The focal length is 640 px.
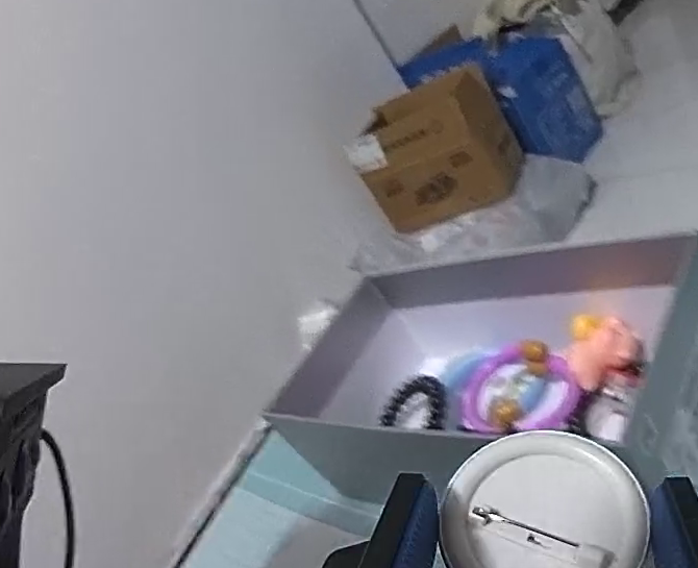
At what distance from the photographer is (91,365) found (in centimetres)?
99.0

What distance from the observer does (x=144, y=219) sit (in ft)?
3.467

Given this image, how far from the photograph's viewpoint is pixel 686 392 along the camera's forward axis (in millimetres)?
181

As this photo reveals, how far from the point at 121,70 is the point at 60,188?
8.78 inches

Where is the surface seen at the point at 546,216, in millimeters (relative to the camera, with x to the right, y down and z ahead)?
(357, -126, 1130)

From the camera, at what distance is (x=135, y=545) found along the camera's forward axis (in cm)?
100.3

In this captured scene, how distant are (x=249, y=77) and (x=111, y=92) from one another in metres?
0.277

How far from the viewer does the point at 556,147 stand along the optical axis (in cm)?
130.4

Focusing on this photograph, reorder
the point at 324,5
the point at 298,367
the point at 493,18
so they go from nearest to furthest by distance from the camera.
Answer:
the point at 298,367
the point at 324,5
the point at 493,18

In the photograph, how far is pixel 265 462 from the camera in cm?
37.8

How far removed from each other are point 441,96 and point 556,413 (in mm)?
981

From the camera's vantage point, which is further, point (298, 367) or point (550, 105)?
point (550, 105)

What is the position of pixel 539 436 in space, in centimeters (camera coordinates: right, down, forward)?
(3.9, 3.2, 12.6)

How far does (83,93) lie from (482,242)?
0.742 meters

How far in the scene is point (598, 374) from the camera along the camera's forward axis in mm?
240

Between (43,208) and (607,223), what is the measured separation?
995 millimetres

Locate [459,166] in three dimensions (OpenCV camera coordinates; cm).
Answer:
(19.5, -21.3, 114.0)

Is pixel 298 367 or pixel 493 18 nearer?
pixel 298 367

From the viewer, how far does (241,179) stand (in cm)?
116.7

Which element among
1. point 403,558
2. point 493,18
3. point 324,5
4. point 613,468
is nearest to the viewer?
point 403,558

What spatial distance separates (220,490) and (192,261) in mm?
400

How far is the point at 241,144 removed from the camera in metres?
1.169

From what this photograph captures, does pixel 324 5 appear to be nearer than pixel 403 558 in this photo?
No
